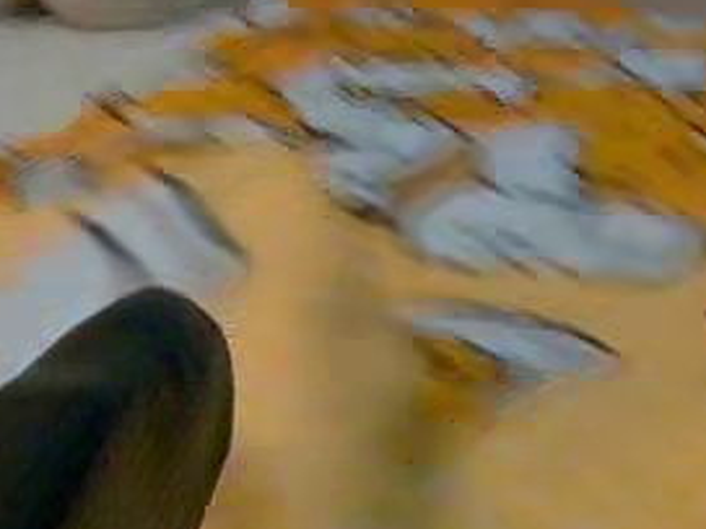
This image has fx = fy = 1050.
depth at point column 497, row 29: 115.6 centimeters
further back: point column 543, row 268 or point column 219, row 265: point column 543, row 268
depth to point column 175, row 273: 40.4 centimeters
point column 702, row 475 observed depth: 36.2 centimeters
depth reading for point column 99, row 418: 7.7 centimeters
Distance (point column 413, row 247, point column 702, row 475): 24.6 centimeters
